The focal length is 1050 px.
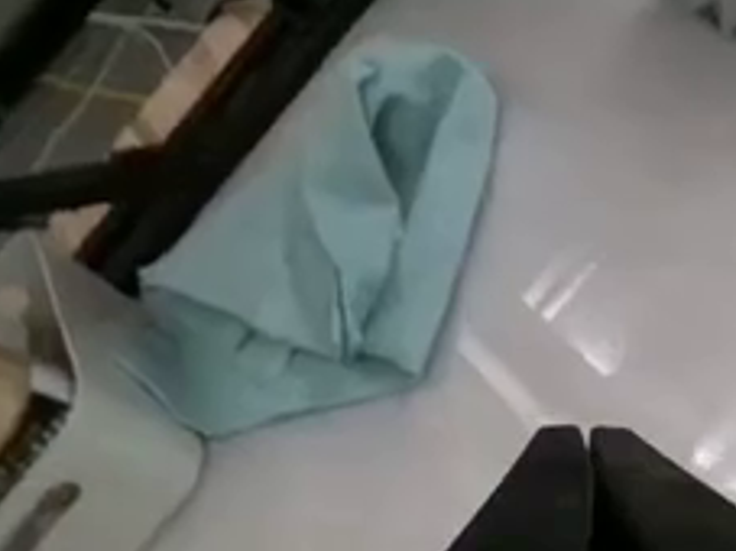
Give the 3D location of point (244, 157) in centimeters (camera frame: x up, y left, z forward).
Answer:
(7.3, 7.4, 66.8)

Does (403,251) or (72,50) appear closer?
(403,251)

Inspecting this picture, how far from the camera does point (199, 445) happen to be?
54.8 centimetres

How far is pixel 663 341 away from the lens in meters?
0.382

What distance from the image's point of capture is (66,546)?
20.30 inches

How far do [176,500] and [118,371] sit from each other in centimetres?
7.1

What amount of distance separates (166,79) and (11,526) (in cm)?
40.4

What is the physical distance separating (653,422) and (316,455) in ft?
0.584

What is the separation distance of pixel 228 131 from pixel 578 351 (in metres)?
0.327

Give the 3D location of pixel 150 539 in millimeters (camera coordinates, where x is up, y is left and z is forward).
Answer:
(-132, 106, 538)

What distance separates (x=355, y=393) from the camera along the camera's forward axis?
1.599ft

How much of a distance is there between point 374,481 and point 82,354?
16.7cm

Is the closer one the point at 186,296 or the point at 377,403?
the point at 377,403

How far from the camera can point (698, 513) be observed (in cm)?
8.1

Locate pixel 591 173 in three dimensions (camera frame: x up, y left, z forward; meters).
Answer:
(0.044, -0.098, 0.452)

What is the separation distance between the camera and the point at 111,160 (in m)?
0.655

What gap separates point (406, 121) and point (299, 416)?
15.0 centimetres

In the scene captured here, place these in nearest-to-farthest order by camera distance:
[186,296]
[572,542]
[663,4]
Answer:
[572,542] → [663,4] → [186,296]

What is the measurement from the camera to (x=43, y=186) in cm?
63.8

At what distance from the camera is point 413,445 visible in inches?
17.64

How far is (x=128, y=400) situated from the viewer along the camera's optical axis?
52.8cm

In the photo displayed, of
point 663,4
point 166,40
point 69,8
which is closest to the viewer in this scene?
point 663,4

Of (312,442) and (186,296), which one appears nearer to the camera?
(312,442)
